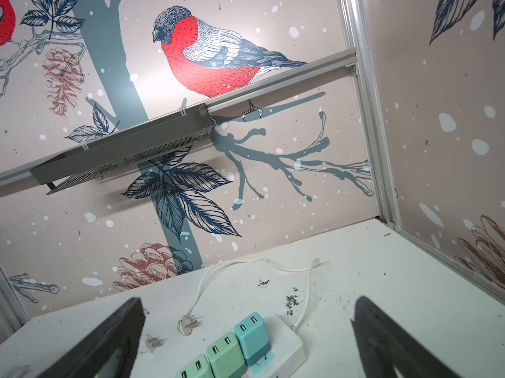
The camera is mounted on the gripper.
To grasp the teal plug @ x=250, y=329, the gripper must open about 41 mm.
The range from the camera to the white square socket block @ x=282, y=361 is 287 mm.
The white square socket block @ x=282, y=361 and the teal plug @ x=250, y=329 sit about 58 mm from each other.
